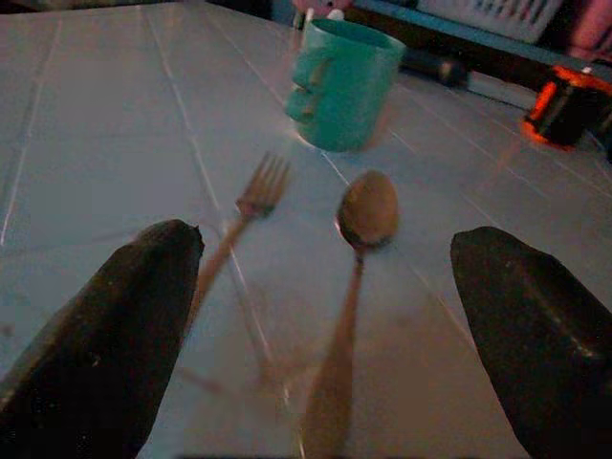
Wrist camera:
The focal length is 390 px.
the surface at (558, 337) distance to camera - 2.5 inches
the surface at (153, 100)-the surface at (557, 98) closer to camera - The surface at (153, 100)
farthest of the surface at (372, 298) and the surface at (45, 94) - The surface at (45, 94)
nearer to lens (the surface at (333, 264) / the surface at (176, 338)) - The surface at (176, 338)
